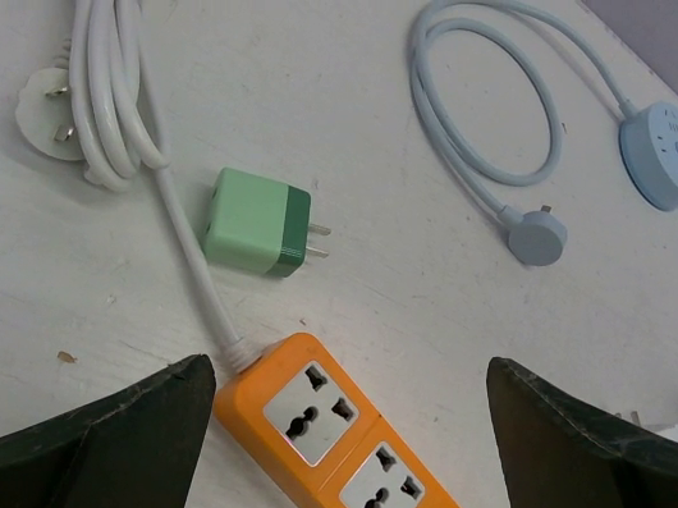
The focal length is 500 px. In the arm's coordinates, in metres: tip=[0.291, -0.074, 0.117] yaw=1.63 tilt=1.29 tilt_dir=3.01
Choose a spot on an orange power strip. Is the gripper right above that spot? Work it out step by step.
Orange power strip: pixel (294, 410)
Going straight down, the gripper lands at: (261, 402)
Offset right in the picture ~ 0.015 m
Offset up in the picture ~ -0.002 m
Picture right, in the arm's axes = (cos(yaw), sin(yaw)) = (cos(1.63), sin(1.63)) = (-0.059, 0.998)
Picture up, in the arm's axes = (-sin(yaw), cos(yaw)) = (-0.998, -0.059)
Move = offset right * picture right + offset up * picture up = 0.015 * (-0.059, 0.998) + (-0.002) * (-0.998, -0.059) = (0.001, 0.015) m
New position = tip + move = (0.291, -0.074) + (0.001, 0.015) = (0.292, -0.059) m
Length of the move = sqrt(0.001**2 + 0.015**2) = 0.015 m
Lined up (within 0.02 m)? 0.015 < 0.02, so yes
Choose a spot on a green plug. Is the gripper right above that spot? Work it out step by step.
Green plug: pixel (257, 229)
Going straight down, the gripper lands at: (261, 402)
Offset right in the picture ~ -0.007 m
Offset up in the picture ~ 0.078 m
Picture right, in the arm's axes = (cos(yaw), sin(yaw)) = (cos(1.63), sin(1.63)) = (-0.059, 0.998)
Picture up, in the arm's axes = (-sin(yaw), cos(yaw)) = (-0.998, -0.059)
Move = offset right * picture right + offset up * picture up = -0.007 * (-0.059, 0.998) + 0.078 * (-0.998, -0.059) = (-0.077, -0.012) m
New position = tip + move = (0.291, -0.074) + (-0.077, -0.012) = (0.214, -0.086) m
Length of the move = sqrt((-0.077)**2 + (-0.012)**2) = 0.078 m
Lined up (within 0.02 m)? 0.078 >= 0.02, so no
